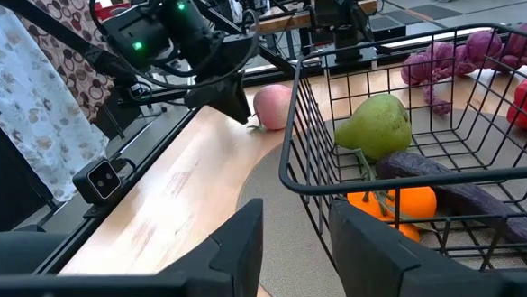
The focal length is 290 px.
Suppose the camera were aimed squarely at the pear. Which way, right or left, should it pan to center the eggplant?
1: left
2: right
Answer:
2: right
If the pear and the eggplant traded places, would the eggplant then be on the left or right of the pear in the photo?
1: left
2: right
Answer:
1: left
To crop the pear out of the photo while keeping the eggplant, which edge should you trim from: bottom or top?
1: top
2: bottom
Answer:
1: top
